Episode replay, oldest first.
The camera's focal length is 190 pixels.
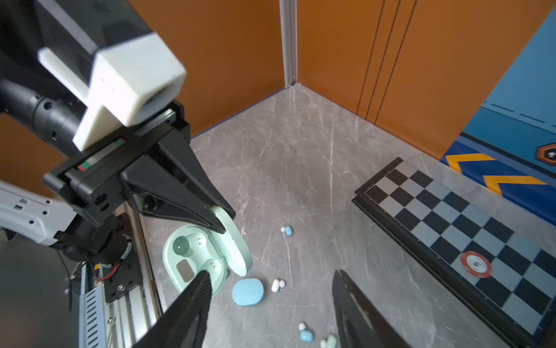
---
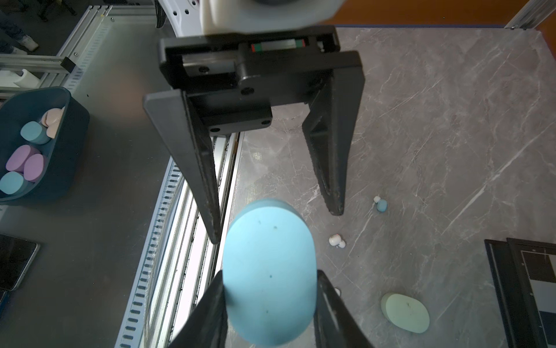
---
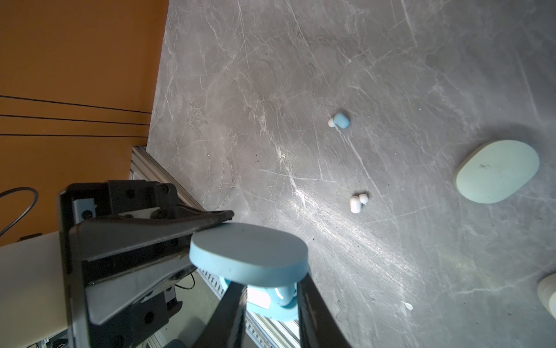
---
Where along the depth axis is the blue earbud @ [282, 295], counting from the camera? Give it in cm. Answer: 10.2
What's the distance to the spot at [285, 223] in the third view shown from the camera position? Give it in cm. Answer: 33.0
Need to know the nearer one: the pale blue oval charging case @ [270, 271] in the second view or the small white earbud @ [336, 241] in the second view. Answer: pale blue oval charging case
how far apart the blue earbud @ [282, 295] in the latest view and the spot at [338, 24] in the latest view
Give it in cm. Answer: 29.7
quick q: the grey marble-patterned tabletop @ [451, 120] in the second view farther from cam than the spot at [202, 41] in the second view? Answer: Yep.
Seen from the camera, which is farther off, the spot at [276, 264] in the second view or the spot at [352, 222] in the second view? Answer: spot at [352, 222] in the second view
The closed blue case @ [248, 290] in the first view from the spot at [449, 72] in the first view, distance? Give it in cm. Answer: 60.5
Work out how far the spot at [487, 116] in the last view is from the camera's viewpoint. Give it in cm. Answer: 19.4
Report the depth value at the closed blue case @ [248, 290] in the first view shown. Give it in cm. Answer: 36.2
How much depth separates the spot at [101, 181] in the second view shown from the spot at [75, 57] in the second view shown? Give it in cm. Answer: 14.7
